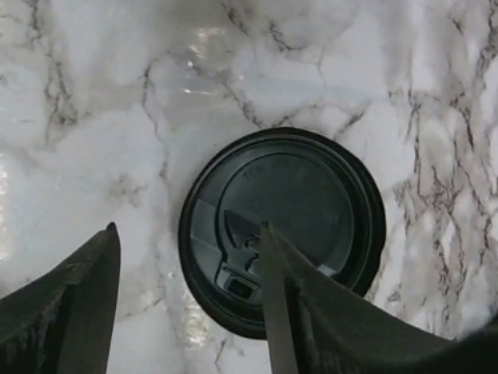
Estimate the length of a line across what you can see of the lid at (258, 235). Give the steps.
True size ≈ 9.6 cm
Opposite edges: (182, 269), (374, 184)
Size in the image = √((374 - 182)² + (269 - 184)²) = 210 px
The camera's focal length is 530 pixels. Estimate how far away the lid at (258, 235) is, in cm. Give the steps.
Distance = focal length × true size / size in the image = 530 × 9.6 / 210 = 24.2 cm
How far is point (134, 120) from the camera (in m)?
0.229
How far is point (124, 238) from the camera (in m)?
0.237
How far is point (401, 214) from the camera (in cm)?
25.2
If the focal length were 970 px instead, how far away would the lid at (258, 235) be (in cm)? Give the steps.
Distance = focal length × true size / size in the image = 970 × 9.6 / 210 = 44.3 cm
